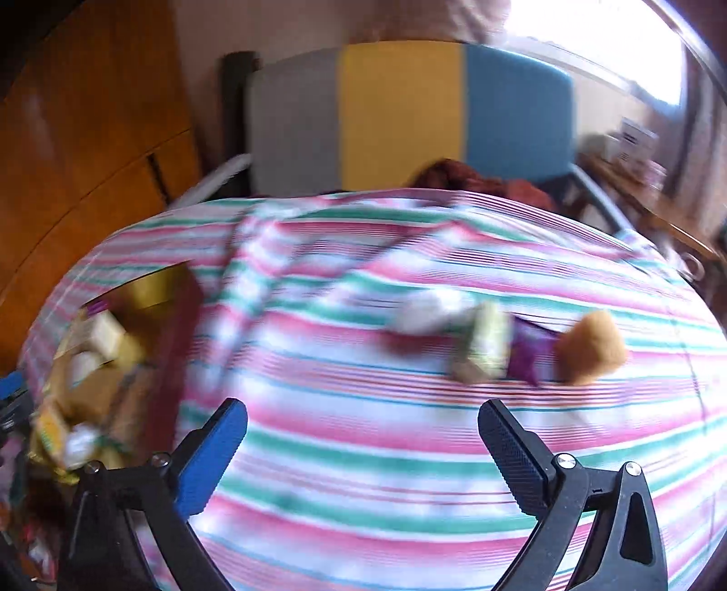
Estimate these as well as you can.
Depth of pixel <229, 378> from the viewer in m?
It's about 0.237 m away.
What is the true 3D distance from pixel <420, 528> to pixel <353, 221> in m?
That's roughly 0.371 m.
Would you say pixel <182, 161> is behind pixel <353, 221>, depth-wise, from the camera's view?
Yes.
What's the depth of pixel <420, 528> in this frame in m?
I'd estimate 0.160 m.
